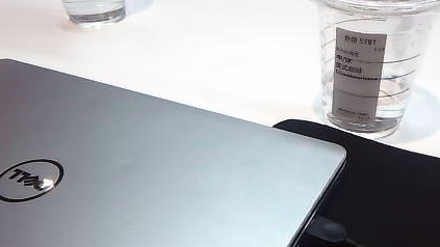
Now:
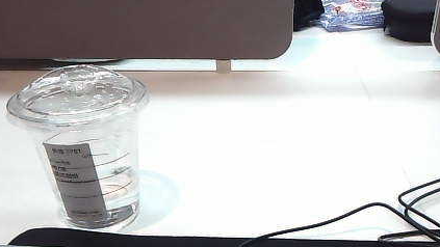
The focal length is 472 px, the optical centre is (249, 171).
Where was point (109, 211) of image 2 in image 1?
[376, 116]
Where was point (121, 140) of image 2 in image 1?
[417, 38]
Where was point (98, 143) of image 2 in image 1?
[395, 37]
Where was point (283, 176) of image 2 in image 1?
out of view
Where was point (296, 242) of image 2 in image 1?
out of view
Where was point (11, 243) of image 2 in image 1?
[278, 127]
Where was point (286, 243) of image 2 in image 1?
out of view
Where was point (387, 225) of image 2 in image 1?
out of view
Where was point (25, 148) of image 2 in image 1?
[275, 38]
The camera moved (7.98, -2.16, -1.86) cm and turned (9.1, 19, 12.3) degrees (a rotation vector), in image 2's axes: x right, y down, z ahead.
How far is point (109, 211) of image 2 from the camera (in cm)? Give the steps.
Same point in image 1: (376, 116)
Lens distortion: small
Without the rotation = (376, 116) rotated by (-9.1, -19, -12.3) degrees = (211, 184)
Disparity in x = 211 - 109 = 102 px
Pixels from centre = 211 - 249 = -38 px
Depth = (focal length · move right - pixels from centre · move ahead) / disparity = (472 · 7.98 - (-38) · (-1.86)) / 102 = (3766.56 - 70.68) / 102 = 3695.88 / 102 = 36.2 cm
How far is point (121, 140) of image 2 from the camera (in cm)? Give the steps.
Same point in image 1: (417, 38)
Lens distortion: small
Without the rotation = (417, 38) rotated by (-9.1, -19, -12.3) degrees = (231, 107)
Disparity in x = 231 - 121 = 110 px
Pixels from centre = 231 - 249 = -18 px
Depth = (focal length · move right - pixels from centre · move ahead) / disparity = (472 · 7.98 - (-18) · (-1.86)) / 110 = (3766.56 - 33.48) / 110 = 3733.08 / 110 = 33.9 cm
